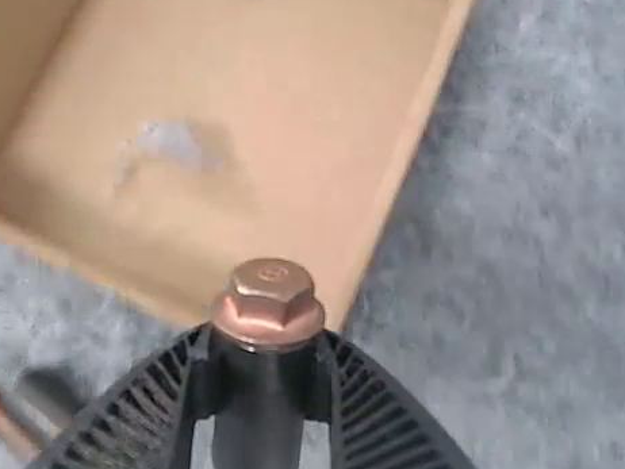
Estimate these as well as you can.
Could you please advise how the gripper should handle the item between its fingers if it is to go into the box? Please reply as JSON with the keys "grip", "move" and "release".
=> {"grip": "Keep both fingers closed firmly around the dark cylindrical part so it doesn't slip.", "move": "Lift it clear of the box's rim before moving over the open box.", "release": "Lower it close to the floor of the box, then open the fingers gently."}
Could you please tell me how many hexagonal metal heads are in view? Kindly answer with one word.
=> One
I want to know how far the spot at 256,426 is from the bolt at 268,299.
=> Around 2.5 cm.
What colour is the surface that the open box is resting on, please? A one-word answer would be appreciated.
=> Grey
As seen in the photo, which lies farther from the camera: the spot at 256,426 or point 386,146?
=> Point 386,146.
